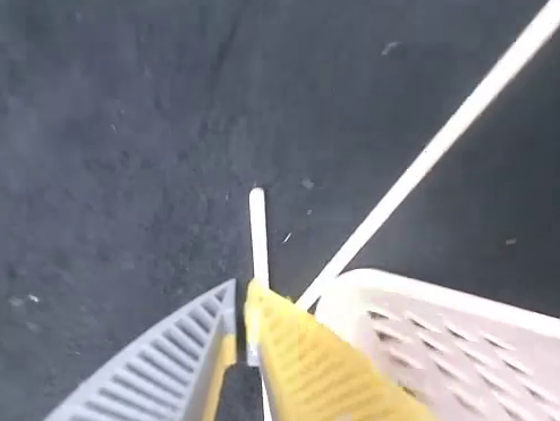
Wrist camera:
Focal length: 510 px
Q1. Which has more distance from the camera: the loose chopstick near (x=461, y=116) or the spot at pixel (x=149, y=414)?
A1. loose chopstick near (x=461, y=116)

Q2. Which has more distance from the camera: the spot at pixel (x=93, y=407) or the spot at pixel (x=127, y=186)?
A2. spot at pixel (x=127, y=186)

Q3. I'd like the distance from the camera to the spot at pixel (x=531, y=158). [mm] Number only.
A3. 210

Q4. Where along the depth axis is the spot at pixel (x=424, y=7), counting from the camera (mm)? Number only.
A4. 189

